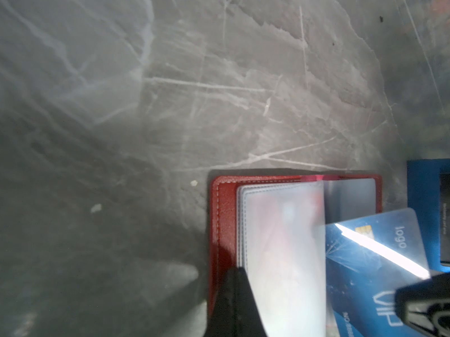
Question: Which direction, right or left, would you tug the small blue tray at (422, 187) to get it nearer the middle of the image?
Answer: left

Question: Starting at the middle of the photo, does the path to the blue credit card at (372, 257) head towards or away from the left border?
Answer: away from

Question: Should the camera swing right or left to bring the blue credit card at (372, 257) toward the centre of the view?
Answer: right

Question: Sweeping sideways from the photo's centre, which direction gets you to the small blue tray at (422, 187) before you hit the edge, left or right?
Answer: right

